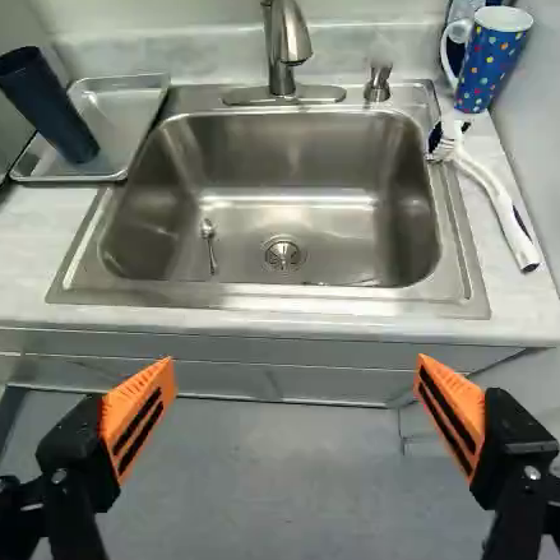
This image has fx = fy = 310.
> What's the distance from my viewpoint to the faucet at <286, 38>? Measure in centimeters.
Around 39 centimeters
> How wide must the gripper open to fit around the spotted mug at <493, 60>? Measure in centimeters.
Around 14 centimeters
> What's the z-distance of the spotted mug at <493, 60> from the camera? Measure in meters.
Around 0.49 meters
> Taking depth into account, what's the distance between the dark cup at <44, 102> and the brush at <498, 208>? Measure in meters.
Around 0.73 meters
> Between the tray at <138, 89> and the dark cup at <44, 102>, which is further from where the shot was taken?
The tray
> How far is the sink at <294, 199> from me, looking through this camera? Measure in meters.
Around 0.77 meters
